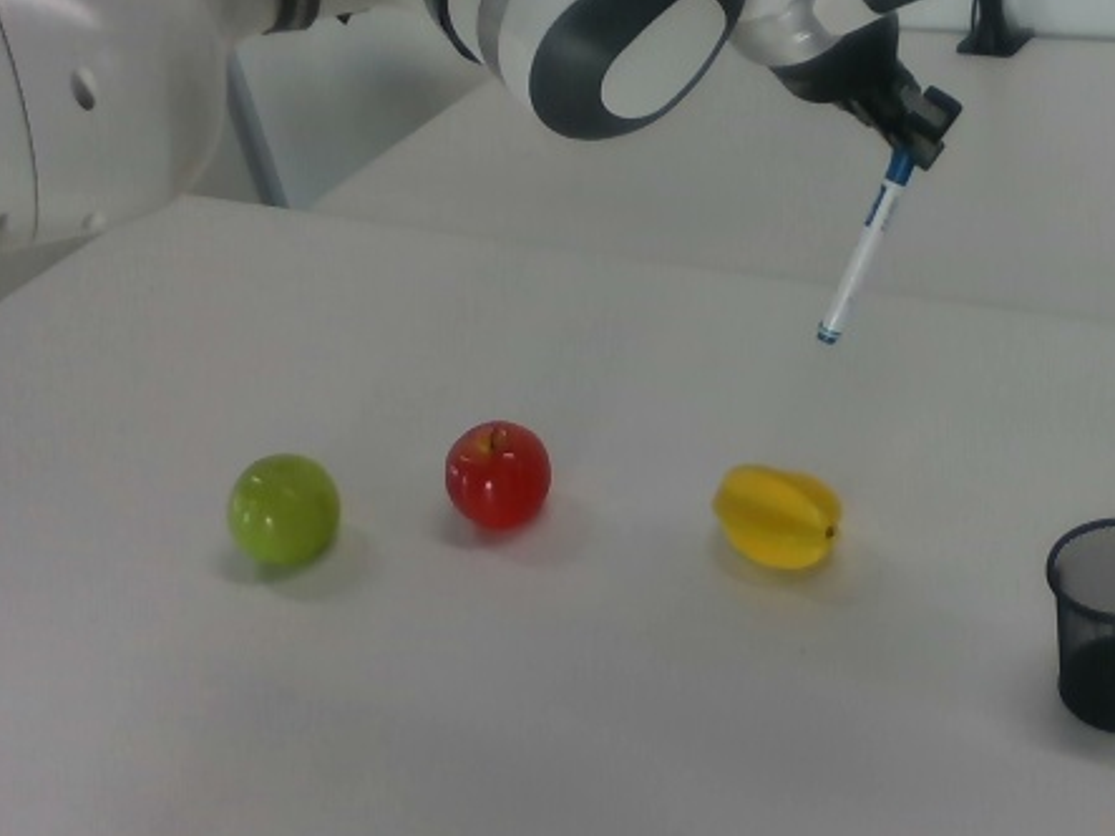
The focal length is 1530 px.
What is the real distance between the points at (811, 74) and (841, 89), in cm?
2.3
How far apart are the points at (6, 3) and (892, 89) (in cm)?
45.7
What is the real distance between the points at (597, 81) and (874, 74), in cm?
19.7
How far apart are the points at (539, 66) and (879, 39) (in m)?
0.21
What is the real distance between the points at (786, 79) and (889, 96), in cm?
5.9
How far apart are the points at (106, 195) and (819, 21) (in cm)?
35.1
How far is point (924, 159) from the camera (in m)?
0.94
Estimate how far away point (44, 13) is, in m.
0.53
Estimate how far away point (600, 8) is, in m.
0.67
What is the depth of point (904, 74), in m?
0.84
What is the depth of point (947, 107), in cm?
84.2
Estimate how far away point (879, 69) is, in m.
0.82
